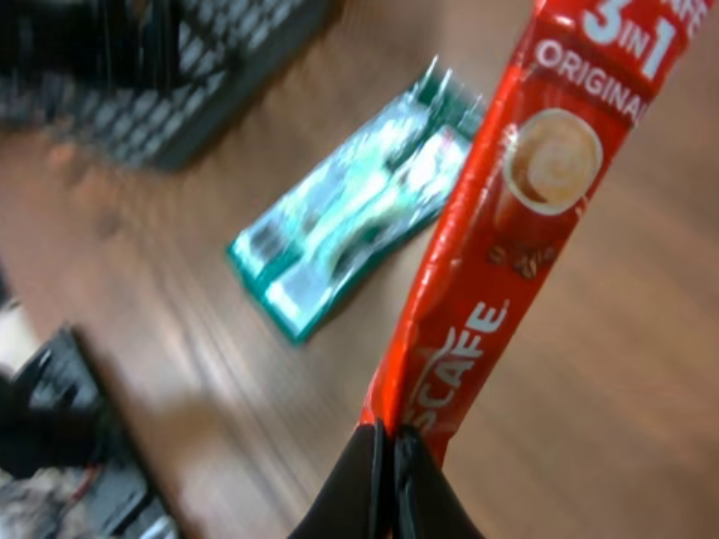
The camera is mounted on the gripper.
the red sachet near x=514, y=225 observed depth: 8.2 centimetres
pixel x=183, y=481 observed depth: 48.5 centimetres
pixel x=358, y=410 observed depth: 43.3 centimetres
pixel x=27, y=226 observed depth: 71.2 centimetres
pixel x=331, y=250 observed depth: 44.7 centimetres
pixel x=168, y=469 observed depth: 49.6 centimetres
